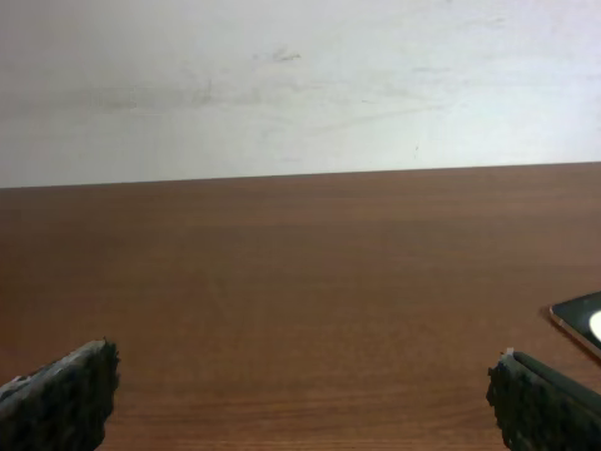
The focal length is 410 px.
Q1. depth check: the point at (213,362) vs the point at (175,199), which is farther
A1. point at (175,199)

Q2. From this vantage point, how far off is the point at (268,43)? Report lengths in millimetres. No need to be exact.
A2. 537

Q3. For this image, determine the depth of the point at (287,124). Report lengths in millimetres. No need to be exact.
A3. 592

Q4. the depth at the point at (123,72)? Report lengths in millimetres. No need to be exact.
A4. 565

